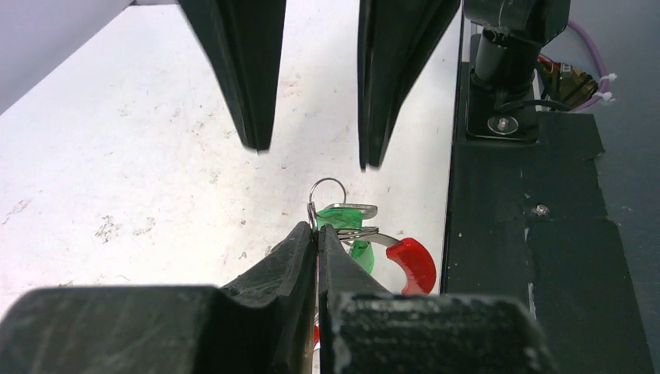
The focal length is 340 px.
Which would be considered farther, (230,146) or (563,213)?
(230,146)

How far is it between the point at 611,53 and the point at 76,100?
0.76 metres

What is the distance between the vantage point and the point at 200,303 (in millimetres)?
33

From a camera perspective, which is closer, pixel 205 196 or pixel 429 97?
pixel 205 196

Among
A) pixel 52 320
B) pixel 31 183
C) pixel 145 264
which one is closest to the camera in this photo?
pixel 52 320

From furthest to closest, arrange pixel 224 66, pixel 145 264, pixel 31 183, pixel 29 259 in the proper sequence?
pixel 31 183
pixel 29 259
pixel 145 264
pixel 224 66

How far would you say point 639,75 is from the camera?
0.38 meters

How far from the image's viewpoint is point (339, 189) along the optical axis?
1.145 feet

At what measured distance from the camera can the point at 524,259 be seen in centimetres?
27.6

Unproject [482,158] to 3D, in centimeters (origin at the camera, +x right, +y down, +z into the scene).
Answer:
(15.8, -3.3, 34.3)

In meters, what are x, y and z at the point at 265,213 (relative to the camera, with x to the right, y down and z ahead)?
(-0.064, 0.023, 0.345)

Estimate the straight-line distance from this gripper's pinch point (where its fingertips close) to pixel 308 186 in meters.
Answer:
0.21

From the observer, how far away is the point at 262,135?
145mm

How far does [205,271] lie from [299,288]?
0.848ft

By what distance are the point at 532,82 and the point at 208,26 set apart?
0.39 meters

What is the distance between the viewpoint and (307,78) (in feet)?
1.55

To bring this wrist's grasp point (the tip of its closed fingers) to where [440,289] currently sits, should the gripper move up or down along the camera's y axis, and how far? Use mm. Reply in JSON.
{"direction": "down", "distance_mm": 63}

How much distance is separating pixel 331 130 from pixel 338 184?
0.08 metres

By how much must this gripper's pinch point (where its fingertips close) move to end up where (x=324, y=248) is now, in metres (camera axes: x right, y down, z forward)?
(0.004, 0.002, -0.041)

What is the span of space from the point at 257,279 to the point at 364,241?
87 mm

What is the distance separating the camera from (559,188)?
30.9 cm

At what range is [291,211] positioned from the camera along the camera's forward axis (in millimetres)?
341

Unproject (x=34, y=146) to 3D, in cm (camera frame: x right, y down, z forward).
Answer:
(-42.2, -6.3, 47.8)

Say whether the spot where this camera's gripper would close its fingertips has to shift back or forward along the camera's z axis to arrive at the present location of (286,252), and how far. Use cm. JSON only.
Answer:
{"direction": "back", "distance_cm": 4.5}

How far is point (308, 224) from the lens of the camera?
0.14 m

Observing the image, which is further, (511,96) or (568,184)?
(511,96)

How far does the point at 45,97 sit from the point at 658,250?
0.81 metres
